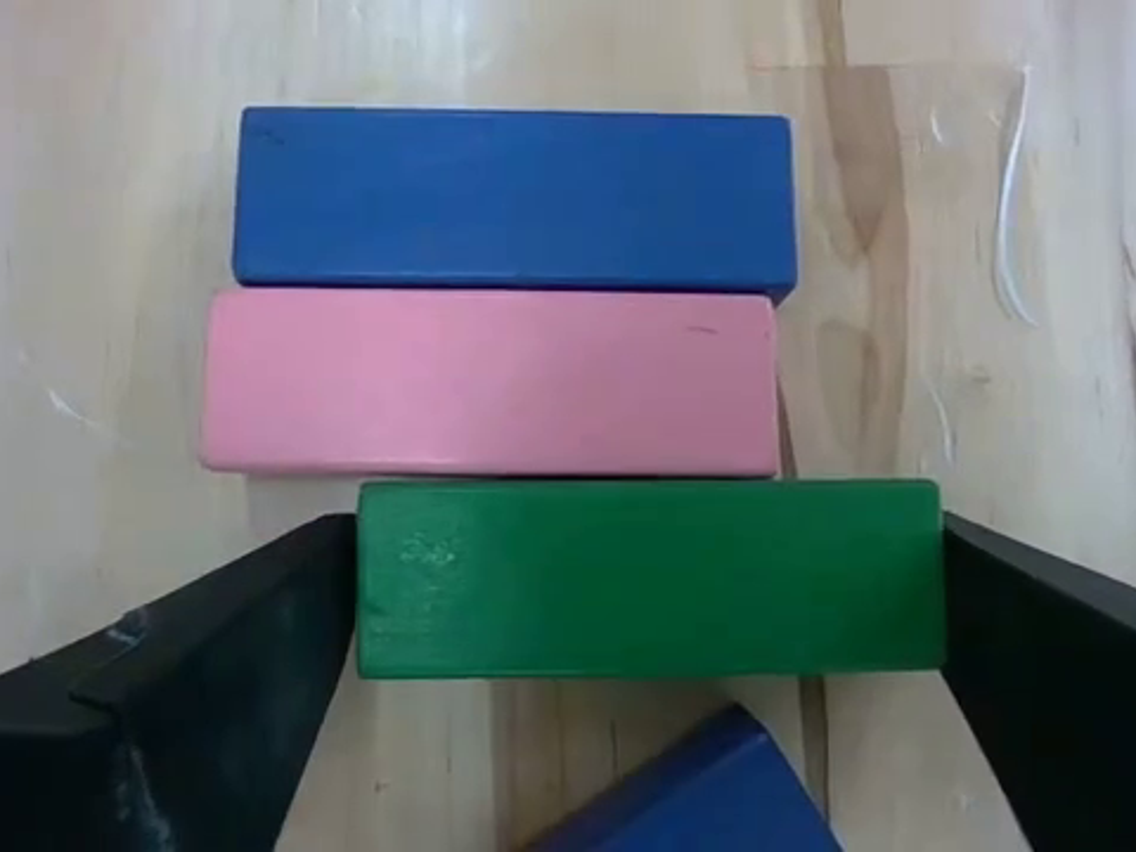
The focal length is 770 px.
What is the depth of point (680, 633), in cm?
9.0
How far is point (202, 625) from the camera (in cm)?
7.1
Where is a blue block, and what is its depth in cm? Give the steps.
Position in the image: (389, 197)
Edge pixels: (238, 194), (794, 207)
Span in pixels = √((794 − 238)² + (207 − 194)²) = 556 px
Actual span ≈ 7.0 cm
Depth = focal length × actual span / span in pixels = 770 × 7.0 / 556 = 9.7 cm
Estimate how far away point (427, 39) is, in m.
0.11
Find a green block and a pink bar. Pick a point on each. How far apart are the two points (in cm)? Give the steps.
Green block: at (531, 578), depth ≈ 8.9 cm
Pink bar: at (483, 382), depth ≈ 9.4 cm
Difference in the image plane ≈ 2.4 cm
Depth difference = 9.4 − 8.9 = 0.5 cm
Total distance = √(difference in the image plane² + depth difference²) = √(2.4² + 0.5²) = 2.5 cm
